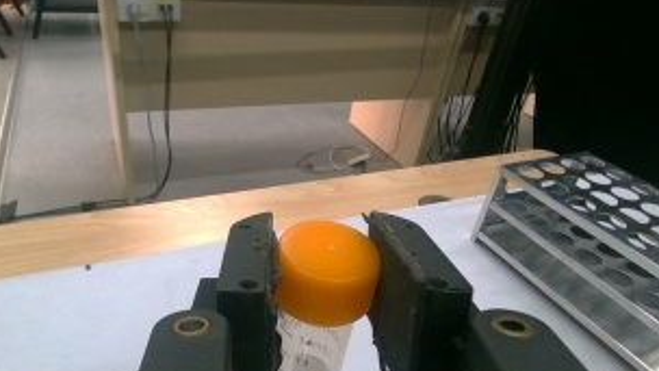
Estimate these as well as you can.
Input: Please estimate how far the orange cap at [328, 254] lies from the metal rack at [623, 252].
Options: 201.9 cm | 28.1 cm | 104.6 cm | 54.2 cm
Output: 28.1 cm
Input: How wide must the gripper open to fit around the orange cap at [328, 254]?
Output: 2.0 cm
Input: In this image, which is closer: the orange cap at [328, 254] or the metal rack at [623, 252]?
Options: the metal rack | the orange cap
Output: the orange cap
